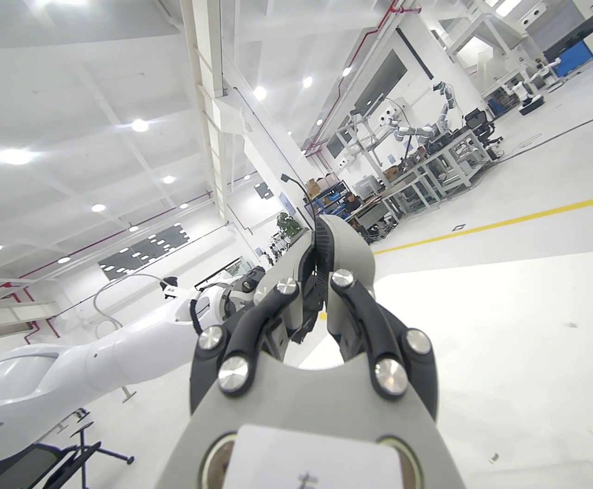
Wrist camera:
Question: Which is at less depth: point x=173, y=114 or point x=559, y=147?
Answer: The nearer one is point x=559, y=147.

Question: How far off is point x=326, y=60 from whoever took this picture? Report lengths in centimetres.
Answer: Roughly 431 cm from the viewpoint.

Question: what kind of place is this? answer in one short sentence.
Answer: it's a large, bright indoor robotics lab or workshop with white walls and ceiling.

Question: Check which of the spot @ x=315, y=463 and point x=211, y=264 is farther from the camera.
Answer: Point x=211, y=264 is further.

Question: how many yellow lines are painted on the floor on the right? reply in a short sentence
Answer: there is one yellow line on the floor.

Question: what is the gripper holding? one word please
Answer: nothing

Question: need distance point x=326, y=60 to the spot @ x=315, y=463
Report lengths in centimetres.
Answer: roughly 556 cm

